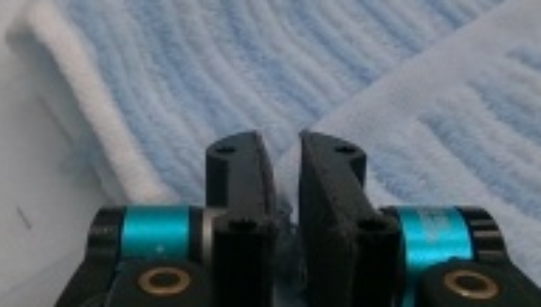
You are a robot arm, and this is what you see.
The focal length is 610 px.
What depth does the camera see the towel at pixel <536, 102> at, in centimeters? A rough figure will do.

17 cm

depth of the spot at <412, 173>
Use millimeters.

133 mm

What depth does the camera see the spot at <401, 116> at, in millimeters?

149 mm

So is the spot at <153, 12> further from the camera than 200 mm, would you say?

no

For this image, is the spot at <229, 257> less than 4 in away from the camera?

yes

